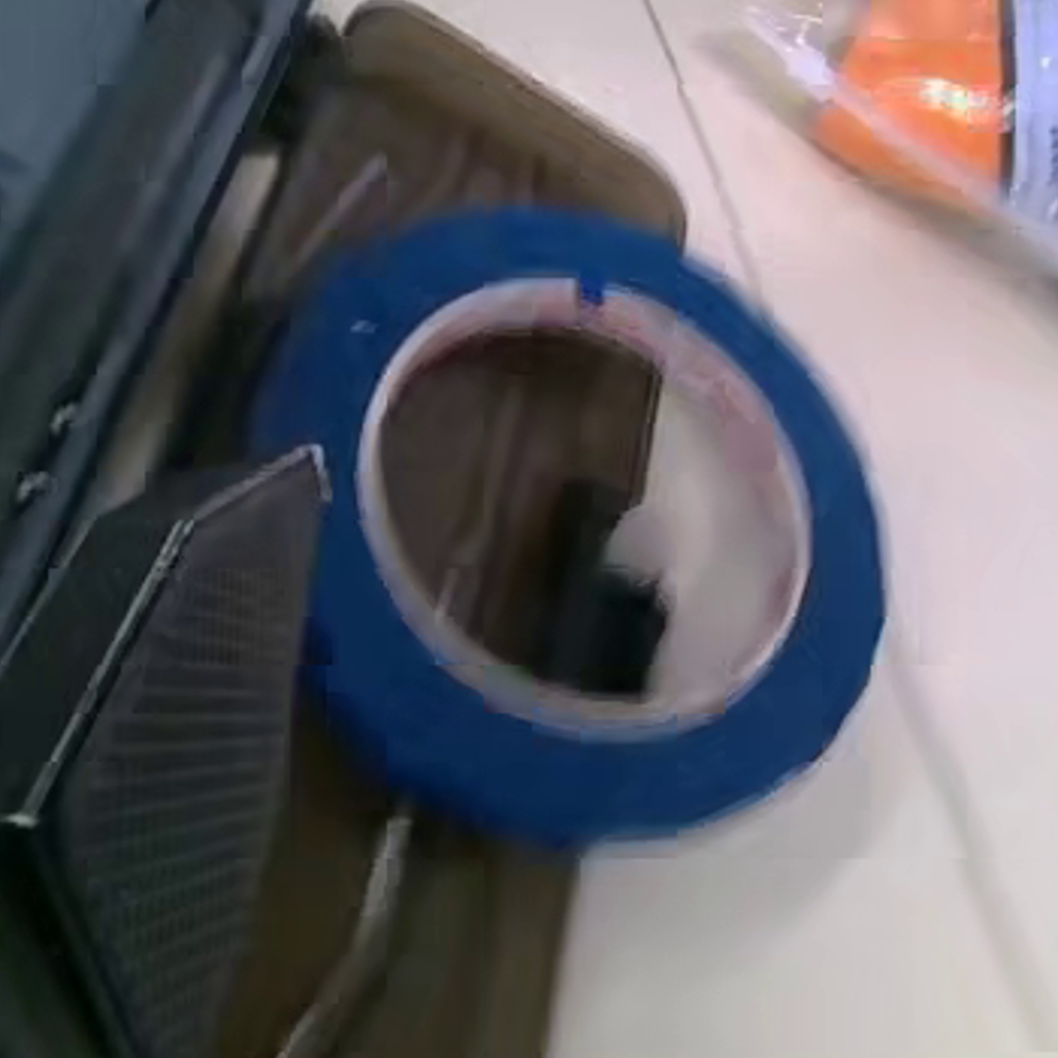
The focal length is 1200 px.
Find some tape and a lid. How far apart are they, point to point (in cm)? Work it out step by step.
Tape: pixel (612, 273), depth ≈ 22.4 cm
Lid: pixel (488, 980), depth ≈ 17.7 cm
Difference in the image plane ≈ 11.3 cm
Depth difference = 22.4 - 17.7 = 4.7 cm
Straight-line distance = sqrt(difference in the image plane^2 + depth difference^2) = sqrt(11.3^2 + 4.7^2) = 12.2 cm
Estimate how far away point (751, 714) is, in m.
0.193
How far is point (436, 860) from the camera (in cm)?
17.9
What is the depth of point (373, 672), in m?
0.167
